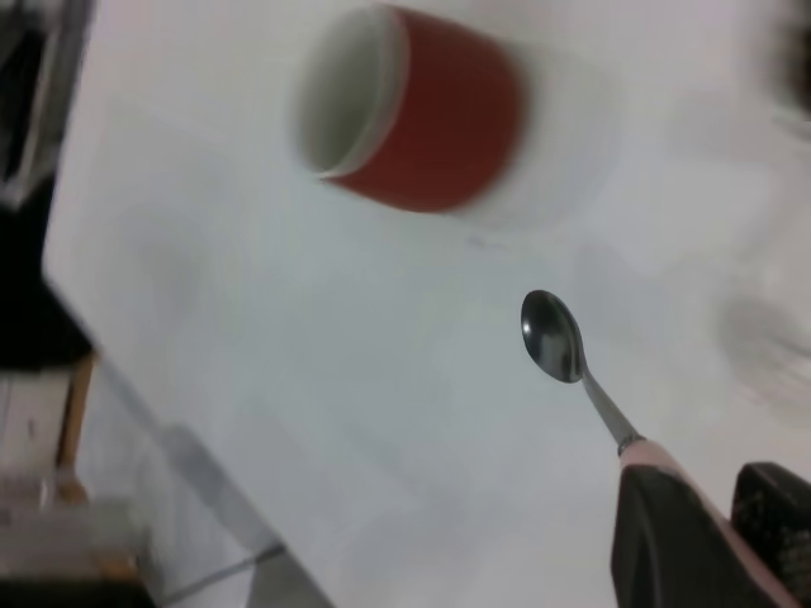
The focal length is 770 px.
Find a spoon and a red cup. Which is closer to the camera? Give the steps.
Spoon: pixel (550, 329), depth ≈ 22.3 cm
Red cup: pixel (409, 101), depth ≈ 33.0 cm
Depths: 22.3 < 33.0
Answer: spoon
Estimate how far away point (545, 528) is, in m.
0.366
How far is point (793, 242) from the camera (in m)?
0.288
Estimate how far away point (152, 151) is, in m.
0.736
